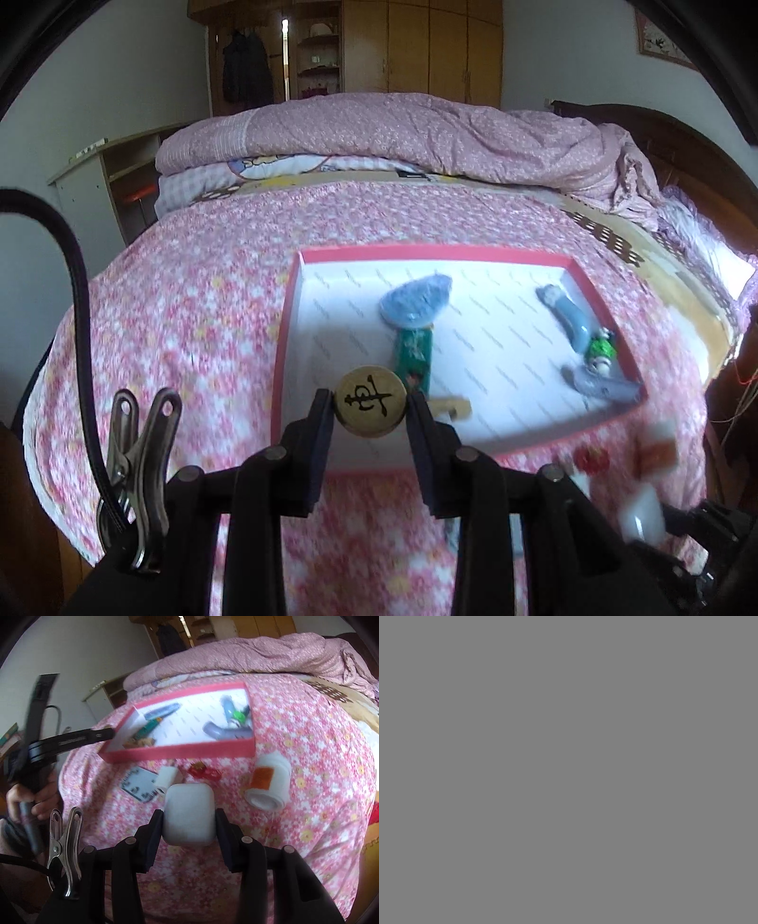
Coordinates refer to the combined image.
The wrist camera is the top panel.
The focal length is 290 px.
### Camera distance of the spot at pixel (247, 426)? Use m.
0.172 m

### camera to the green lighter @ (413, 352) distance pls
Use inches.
7.5 in

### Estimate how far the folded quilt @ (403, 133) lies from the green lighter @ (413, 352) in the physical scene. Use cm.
66.1 cm

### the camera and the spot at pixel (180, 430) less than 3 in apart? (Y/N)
N

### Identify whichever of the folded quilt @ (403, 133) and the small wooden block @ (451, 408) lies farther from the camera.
the folded quilt

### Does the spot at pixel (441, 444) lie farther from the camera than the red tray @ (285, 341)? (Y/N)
N

